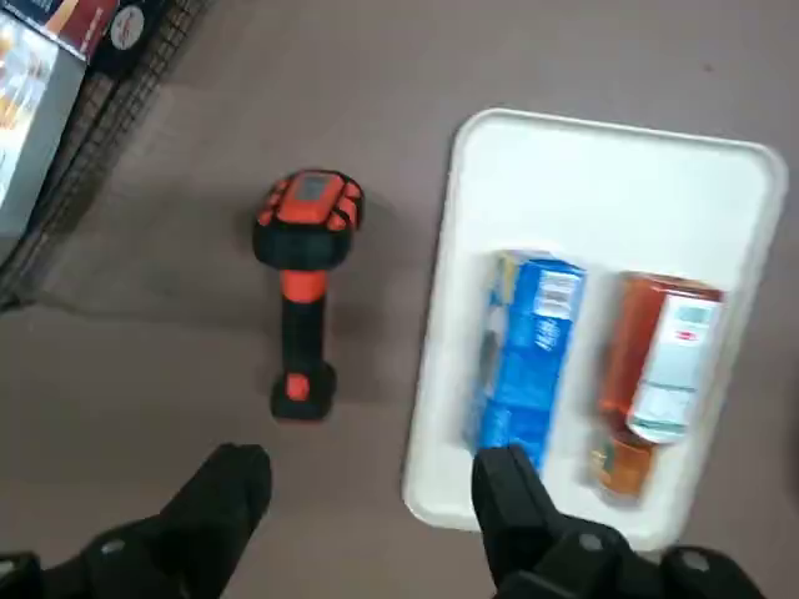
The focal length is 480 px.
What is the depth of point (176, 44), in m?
0.375
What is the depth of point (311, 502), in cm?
46.8
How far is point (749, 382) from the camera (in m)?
0.429
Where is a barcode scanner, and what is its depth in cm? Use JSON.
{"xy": [308, 219], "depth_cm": 32.7}
